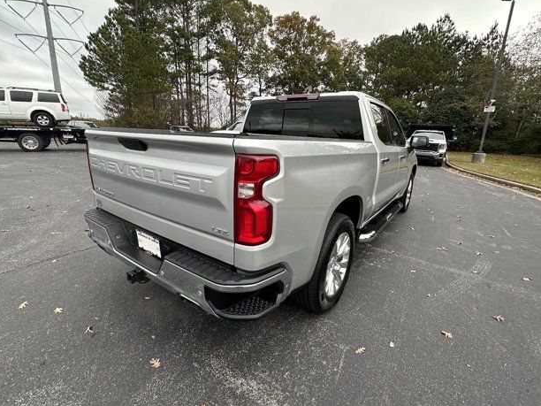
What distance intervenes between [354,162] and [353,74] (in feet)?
102

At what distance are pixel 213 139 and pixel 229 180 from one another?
0.83 feet

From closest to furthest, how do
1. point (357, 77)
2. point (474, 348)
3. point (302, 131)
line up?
1. point (474, 348)
2. point (302, 131)
3. point (357, 77)

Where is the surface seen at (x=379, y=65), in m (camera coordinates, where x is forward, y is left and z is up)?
(33.16, -13.34, 16.79)

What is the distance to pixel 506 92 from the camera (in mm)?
18374

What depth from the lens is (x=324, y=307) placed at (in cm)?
245

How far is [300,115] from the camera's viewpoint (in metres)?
3.38

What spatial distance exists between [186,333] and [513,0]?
1858 centimetres

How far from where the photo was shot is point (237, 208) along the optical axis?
152cm

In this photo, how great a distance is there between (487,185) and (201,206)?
11.5 metres

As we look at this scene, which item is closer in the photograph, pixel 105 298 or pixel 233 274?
pixel 233 274

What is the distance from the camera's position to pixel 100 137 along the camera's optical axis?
89.9 inches

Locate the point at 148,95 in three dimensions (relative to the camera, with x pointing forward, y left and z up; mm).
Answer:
(18382, 8404, 7371)

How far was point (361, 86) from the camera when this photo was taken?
29669mm

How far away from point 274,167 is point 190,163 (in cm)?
53

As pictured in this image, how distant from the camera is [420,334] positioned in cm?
233

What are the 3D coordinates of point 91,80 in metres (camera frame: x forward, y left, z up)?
(20.29, 13.71, 9.39)

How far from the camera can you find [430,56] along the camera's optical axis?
28.4m

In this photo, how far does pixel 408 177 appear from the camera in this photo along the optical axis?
5.35m

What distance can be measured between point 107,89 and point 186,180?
23.4 metres

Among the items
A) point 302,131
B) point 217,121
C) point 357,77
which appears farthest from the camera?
point 357,77

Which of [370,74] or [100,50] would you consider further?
[370,74]

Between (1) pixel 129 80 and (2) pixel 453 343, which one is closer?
(2) pixel 453 343
